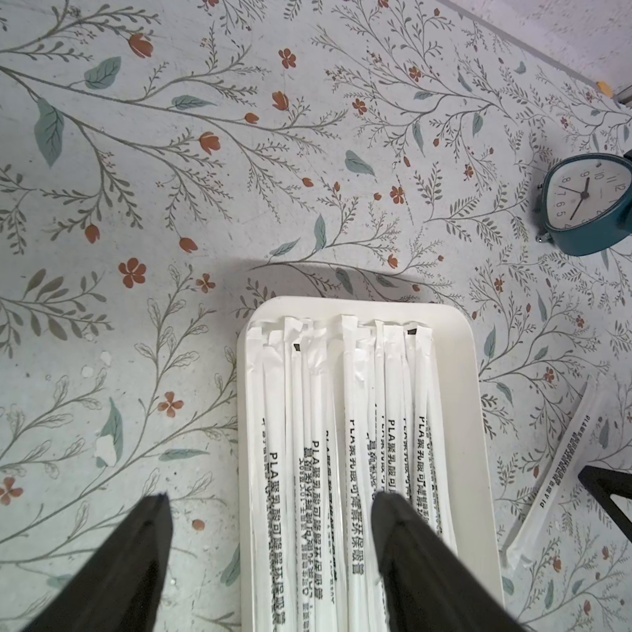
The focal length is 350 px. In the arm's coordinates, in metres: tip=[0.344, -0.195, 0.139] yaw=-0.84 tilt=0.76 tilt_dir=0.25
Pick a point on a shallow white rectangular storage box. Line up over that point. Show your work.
Shallow white rectangular storage box: at (451, 330)
Where the gripper would land: (197, 441)
Error right in the picture ≈ 0.189 m
Error up in the picture ≈ 0.070 m
Picture right, in the arm's axes = (cos(yaw), sin(yaw)) = (cos(-0.84), sin(-0.84)) = (0.667, -0.745)
Picture up, in the arm's axes = (-sin(yaw), cos(yaw)) = (0.745, 0.667)
Move = error right · picture right + error up · picture up = 0.189 · (0.667, -0.745) + 0.070 · (0.745, 0.667) = (0.178, -0.094) m
New position = tip + move = (0.344, -0.195) + (0.178, -0.094) = (0.522, -0.289) m
Length of the move = √(0.178² + (-0.094)²) = 0.201 m
Lined up to begin with (within 0.02 m)? 0.201 ≥ 0.02, so no
